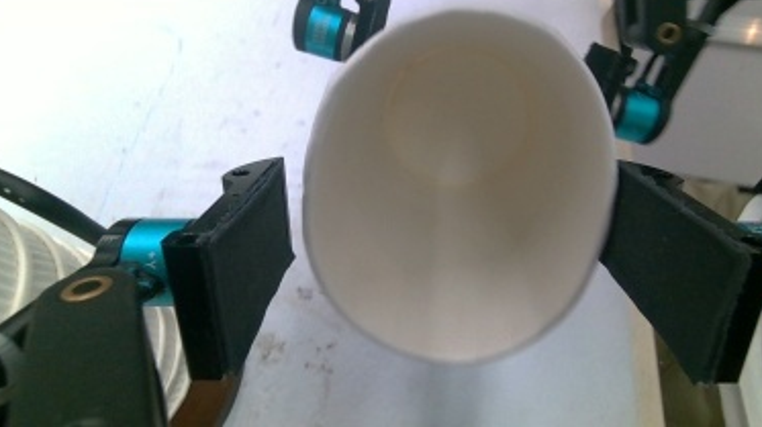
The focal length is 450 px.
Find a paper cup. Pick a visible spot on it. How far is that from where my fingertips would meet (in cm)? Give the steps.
Where the fingertips would meet: pixel (442, 210), depth: about 11.4 cm
Paper cup: pixel (460, 182), depth: about 13.5 cm
Ahead = object depth - fingertip depth = 13.5 - 11.4 = 2.1 cm
Right of the fingertips: about 0.7 cm
Down from the fingertips: about -0.7 cm
Straight-line distance = sqrt(ahead^2 + right^2 + down^2) = sqrt(2.1^2 + 0.7^2 + (-0.7)^2) = 2.3 cm
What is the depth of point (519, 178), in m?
0.125
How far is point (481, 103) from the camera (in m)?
0.122
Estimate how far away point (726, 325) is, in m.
0.069
